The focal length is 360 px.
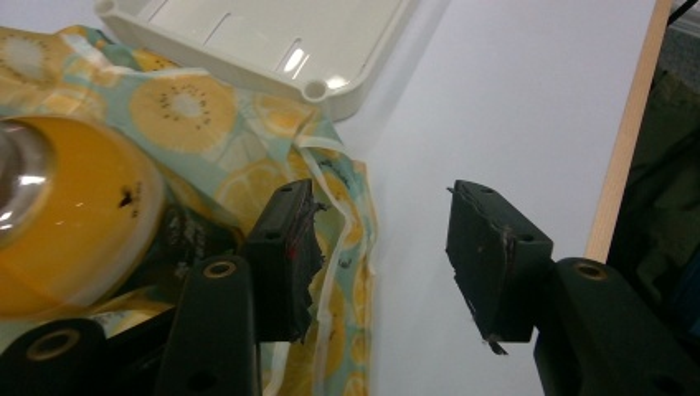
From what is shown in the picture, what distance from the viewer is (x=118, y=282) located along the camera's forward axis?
10.2 centimetres

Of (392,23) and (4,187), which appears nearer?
(4,187)

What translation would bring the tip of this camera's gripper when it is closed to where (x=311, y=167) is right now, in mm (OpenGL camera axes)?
(-30, 24, -78)

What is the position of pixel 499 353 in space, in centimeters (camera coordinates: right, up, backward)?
(8.2, -8.5, -19.5)

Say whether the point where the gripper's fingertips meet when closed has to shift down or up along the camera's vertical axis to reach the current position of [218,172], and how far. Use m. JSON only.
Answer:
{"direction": "up", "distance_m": 0.019}

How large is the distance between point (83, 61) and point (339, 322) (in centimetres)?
17.4

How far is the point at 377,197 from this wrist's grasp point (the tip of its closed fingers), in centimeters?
11.8

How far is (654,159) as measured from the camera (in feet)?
1.020

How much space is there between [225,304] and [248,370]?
15mm

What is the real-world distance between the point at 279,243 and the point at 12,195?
2.47 inches

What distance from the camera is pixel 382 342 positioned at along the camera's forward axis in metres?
0.202

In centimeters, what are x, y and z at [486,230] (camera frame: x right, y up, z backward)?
(3.1, -0.7, -8.2)

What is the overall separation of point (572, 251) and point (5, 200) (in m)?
0.253

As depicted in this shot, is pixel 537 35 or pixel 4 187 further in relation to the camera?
pixel 537 35

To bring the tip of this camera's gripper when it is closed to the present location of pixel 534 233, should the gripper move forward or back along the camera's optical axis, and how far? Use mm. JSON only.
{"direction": "back", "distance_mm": 38}

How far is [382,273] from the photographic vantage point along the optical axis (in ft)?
0.704

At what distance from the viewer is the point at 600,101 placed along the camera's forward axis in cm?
25.0

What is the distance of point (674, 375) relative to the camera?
0.156 feet

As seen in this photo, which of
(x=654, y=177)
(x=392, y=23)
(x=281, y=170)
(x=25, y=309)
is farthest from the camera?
(x=654, y=177)

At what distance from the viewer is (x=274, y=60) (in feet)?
0.863

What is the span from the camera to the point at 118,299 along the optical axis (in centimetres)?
10.7

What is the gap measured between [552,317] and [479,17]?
27.2 centimetres

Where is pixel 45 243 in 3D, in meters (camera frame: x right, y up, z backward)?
(-0.073, -0.011, -0.085)

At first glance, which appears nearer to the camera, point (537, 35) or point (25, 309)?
point (25, 309)

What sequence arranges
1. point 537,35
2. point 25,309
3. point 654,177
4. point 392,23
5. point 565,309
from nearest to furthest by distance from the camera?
1. point 565,309
2. point 25,309
3. point 392,23
4. point 537,35
5. point 654,177

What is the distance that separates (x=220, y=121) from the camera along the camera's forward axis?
0.165m

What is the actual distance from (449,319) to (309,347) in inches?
3.39
